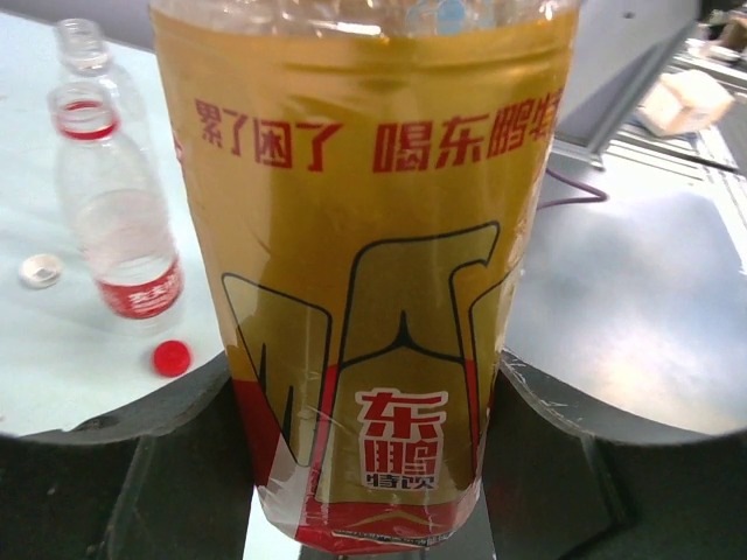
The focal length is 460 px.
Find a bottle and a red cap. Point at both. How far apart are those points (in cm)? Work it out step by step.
Bottle: pixel (112, 201), depth ~ 29.1 cm
Red cap: pixel (172, 356), depth ~ 39.6 cm
Difference in the image plane ~ 11.7 cm
Depth difference = 39.6 - 29.1 = 10.5 cm
Total distance = sqrt(difference in the image plane**2 + depth difference**2) = sqrt(11.7**2 + 10.5**2) = 15.7 cm
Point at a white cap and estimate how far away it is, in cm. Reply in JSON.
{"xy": [40, 271], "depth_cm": 42.3}
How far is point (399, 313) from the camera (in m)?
0.077
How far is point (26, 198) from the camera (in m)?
0.469
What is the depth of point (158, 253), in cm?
33.8
